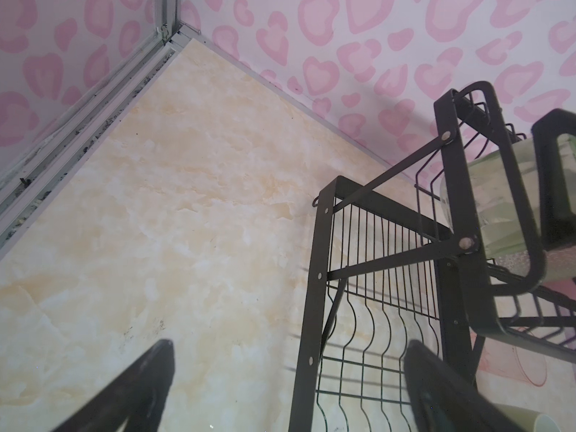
Prompt: What margin of depth does the spot at pixel (33, 409) have over the spot at pixel (525, 215)?
Options: 0.042 meters | 0.072 meters | 0.125 meters | 0.024 meters
Response: 0.072 meters

Prompt: How far does the camera sit from the spot at pixel (149, 134)?
Options: 0.169 meters | 0.728 meters | 0.351 meters
Response: 0.351 meters

Prompt: I want to know how far the spot at pixel (126, 326) is from the camera.
Options: 0.429 meters | 0.169 meters | 0.269 meters | 0.684 meters
Response: 0.269 meters

Prompt: Please report the distance between the lens and the spot at pixel (55, 50).
Options: 0.471 meters | 0.747 meters | 0.297 meters
Response: 0.297 meters

Prompt: Which is nearer to us in this shot, the spot at pixel (16, 240) or the spot at pixel (388, 336)?
Options: the spot at pixel (16, 240) | the spot at pixel (388, 336)
Response: the spot at pixel (16, 240)

Prompt: What distance is there between the spot at pixel (16, 240) and the spot at pixel (55, 50)?
Options: 0.220 meters | 0.113 meters
Response: 0.220 meters

